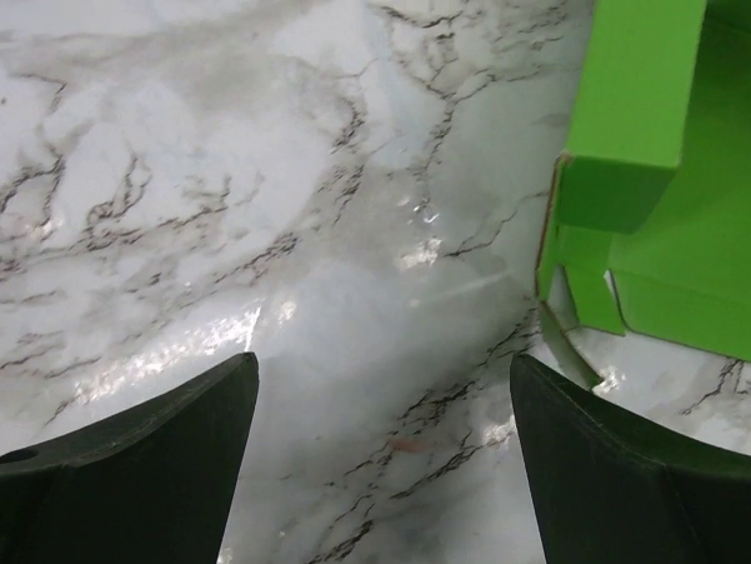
how far forward must the claw go to be level with the green box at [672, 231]
(in centimetres)
Answer:
Close to 6.3 centimetres.
Left or right of the claw is the green box?
Answer:
Right, as far as I can tell.
